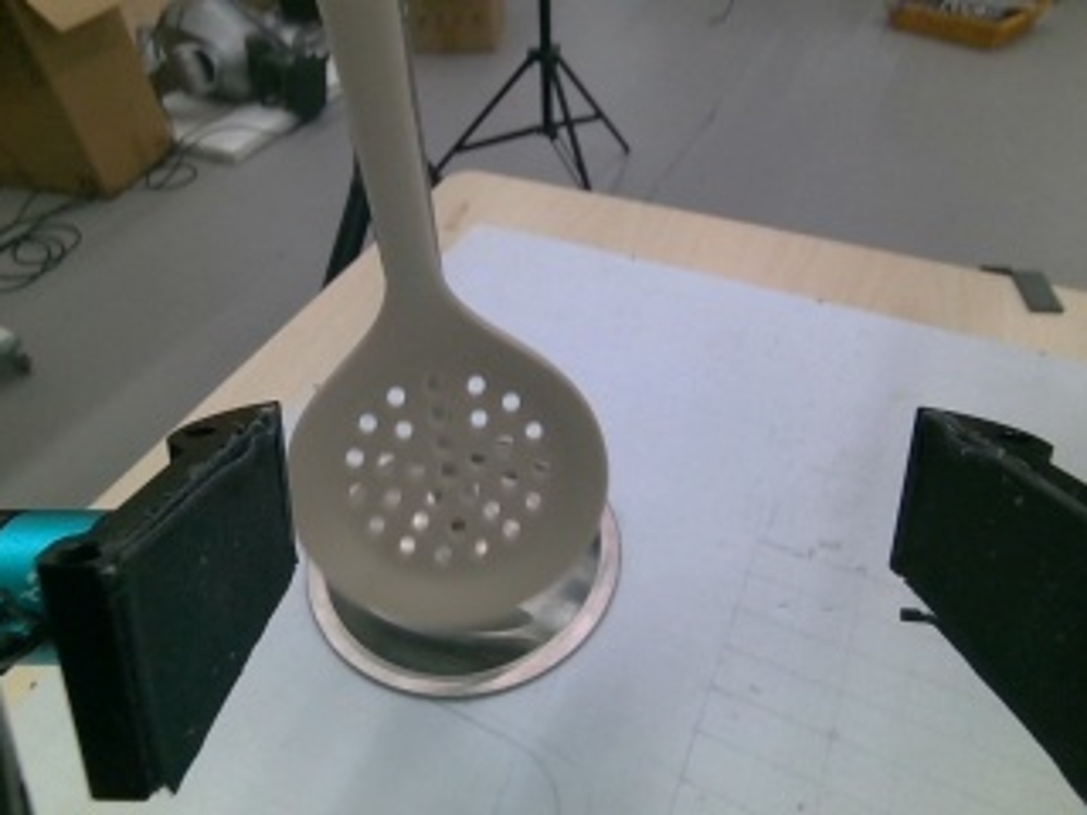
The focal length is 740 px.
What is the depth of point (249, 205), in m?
1.827
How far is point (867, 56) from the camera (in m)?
2.381
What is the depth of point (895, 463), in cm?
37.8
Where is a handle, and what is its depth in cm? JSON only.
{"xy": [368, 49], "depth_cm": 18.0}
